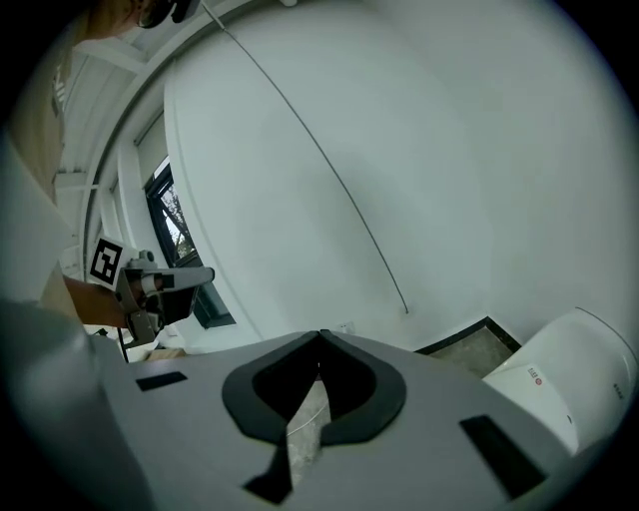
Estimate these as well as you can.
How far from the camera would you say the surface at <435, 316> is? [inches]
26.2 inches

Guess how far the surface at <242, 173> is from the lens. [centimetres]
57.1 centimetres

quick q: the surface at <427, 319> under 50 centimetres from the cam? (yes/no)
no

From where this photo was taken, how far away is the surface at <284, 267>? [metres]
0.661 metres

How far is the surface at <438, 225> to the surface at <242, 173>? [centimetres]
88.7 centimetres

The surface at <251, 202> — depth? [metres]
0.600 metres

